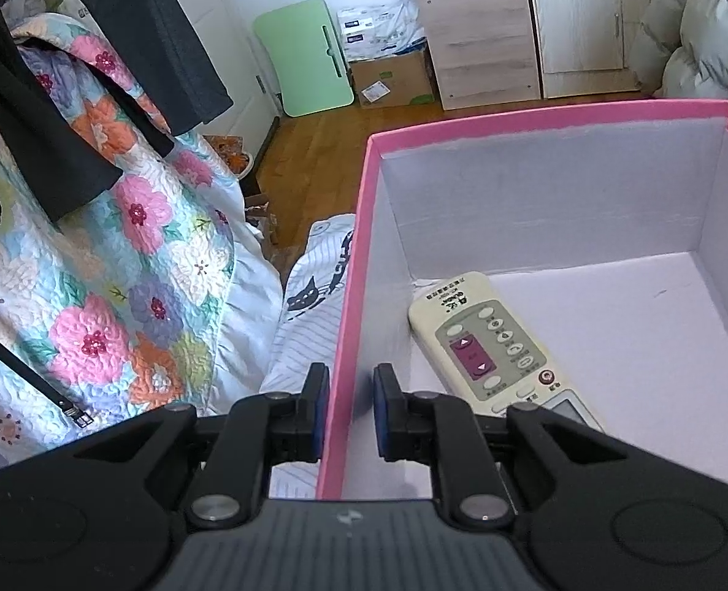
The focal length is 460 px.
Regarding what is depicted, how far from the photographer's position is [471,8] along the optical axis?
1.479m

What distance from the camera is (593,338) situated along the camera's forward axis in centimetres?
22.9

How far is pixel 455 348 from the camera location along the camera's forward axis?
9.10 inches

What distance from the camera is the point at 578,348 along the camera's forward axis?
228 mm

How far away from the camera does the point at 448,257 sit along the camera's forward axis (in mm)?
266

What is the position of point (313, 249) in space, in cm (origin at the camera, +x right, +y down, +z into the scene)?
(-3.7, -3.4, 33.0)

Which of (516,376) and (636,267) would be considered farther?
(636,267)

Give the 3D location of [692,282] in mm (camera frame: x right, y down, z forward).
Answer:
(201, -4, 226)

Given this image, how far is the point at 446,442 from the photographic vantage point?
81mm

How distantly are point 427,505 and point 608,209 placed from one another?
0.221 meters

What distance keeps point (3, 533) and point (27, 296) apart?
25.19 inches

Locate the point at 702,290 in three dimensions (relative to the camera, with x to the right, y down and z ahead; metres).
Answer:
(0.205, 0.001, 0.220)

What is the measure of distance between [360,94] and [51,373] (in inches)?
71.98

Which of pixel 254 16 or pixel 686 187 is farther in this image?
pixel 254 16

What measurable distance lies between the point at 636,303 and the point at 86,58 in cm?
88.9

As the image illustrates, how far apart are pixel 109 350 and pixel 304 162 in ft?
4.578

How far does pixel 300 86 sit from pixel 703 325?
2236 millimetres

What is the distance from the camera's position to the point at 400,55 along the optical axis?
1.772 meters

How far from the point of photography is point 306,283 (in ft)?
1.011

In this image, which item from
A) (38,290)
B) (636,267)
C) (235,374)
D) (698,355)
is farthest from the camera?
(235,374)

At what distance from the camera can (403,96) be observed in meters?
1.938

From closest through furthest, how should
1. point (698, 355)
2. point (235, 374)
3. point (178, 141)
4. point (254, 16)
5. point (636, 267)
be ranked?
point (698, 355) < point (636, 267) < point (178, 141) < point (235, 374) < point (254, 16)

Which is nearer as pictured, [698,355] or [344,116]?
[698,355]
